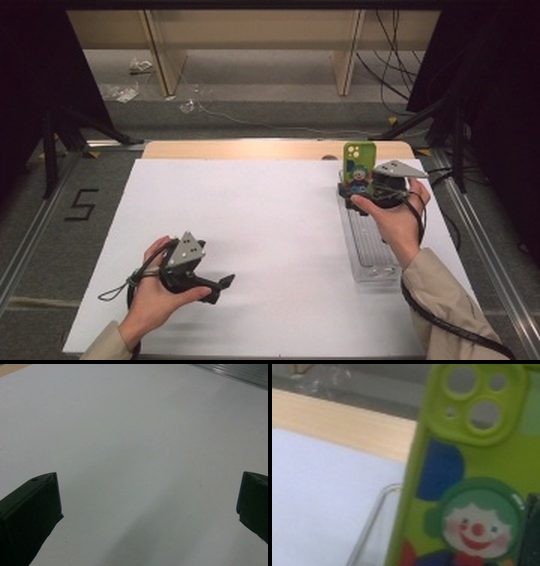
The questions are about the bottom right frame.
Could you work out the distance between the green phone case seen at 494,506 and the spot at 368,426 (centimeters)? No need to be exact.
24
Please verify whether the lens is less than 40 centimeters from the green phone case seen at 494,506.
yep
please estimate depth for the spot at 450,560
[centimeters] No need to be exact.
19
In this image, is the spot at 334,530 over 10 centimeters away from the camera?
yep
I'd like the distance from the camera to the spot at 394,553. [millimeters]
193
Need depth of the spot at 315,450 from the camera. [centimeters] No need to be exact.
33
